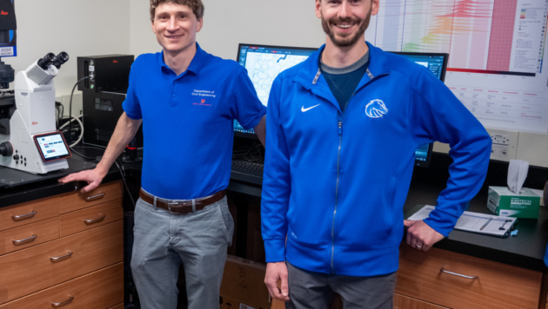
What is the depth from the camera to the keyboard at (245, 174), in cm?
193.9
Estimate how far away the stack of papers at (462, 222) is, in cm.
151.4
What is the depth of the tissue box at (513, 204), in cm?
159.7
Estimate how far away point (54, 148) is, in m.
1.900
